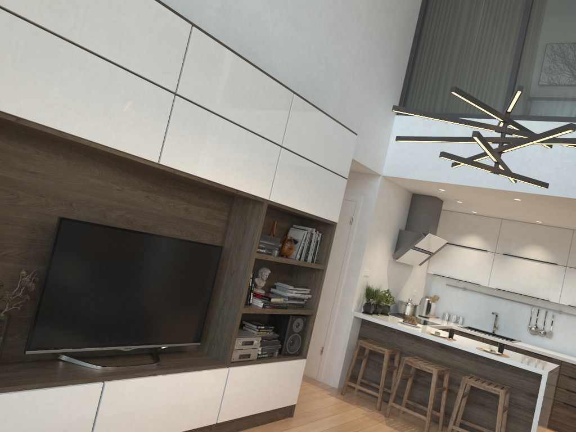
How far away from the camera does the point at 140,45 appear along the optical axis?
2.47 m

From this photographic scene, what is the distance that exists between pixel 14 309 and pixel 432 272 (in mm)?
5816

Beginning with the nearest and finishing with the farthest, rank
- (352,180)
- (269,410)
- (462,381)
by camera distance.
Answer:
(269,410)
(462,381)
(352,180)

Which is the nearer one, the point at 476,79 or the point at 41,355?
the point at 41,355

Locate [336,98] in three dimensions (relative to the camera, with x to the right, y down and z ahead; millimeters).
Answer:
(449, -1083, 4607)

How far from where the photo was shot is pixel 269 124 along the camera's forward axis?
336cm

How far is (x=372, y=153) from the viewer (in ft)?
17.5

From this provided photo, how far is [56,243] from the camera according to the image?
2.49 m

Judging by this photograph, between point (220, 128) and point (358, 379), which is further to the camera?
point (358, 379)

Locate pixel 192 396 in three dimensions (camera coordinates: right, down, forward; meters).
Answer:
(-0.61, 1.15, 3.17)

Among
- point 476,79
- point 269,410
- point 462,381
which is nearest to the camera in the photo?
point 269,410

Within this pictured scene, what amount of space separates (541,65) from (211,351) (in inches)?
162

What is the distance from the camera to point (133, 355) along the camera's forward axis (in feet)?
10.3

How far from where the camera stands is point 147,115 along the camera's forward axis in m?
2.57

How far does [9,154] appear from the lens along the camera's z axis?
2.38m

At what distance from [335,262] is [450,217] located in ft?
7.71

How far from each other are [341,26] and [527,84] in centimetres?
197

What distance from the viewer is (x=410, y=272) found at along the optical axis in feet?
22.1

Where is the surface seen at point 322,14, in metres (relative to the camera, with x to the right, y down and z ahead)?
(0.29, -1.70, 4.23)

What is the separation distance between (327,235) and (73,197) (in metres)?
2.23

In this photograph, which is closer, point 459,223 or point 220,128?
point 220,128

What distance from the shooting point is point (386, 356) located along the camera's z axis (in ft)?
16.6

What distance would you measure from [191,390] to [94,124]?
1.76 metres
